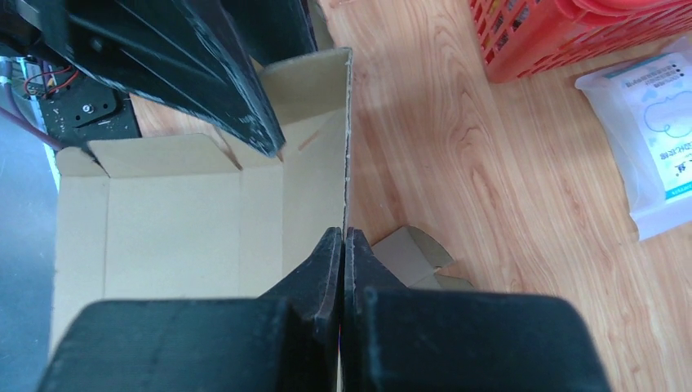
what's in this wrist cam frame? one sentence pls A black gripper is at the flap of an open cardboard box on a wood-grain surface, with a red plastic basket and a white packet off to the right.
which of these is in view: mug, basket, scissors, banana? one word basket
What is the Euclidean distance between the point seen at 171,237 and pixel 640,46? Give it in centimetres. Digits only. 53.1
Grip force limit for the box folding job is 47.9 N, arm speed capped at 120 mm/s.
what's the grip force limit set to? 47.9 N
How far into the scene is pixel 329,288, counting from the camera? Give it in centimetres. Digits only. 8.2
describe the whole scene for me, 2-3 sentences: An open cardboard box sits on a light wood-grain surface, with black gripper fingers at the bottom of the view lined up on one of its edges. Another dark mechanical part with some wiring nearby reaches in from the upper left. A red basket and a white plastic packet are on the right.
